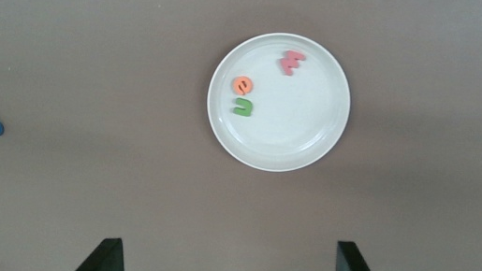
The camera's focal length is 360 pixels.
<question>Which direction, left or right, aligns the end effector with the beige plate near [296, 131]?</question>
<answer>Right.</answer>
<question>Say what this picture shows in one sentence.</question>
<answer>A white plate holding three small colourful pieces shaped like letters or numbers sits on a plain grey-brown surface, with two dark gripper fingers at the bottom edge and a bit of something blue at the left edge.</answer>
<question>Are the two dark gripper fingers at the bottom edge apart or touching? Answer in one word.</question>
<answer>Apart</answer>
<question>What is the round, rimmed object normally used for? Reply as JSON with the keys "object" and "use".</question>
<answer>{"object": "plate", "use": "serving or holding food"}</answer>
<question>How far must I push the gripper forward so the fingertips line up with the beige plate near [296, 131] (meters)?</question>
<answer>About 0.372 metres.</answer>
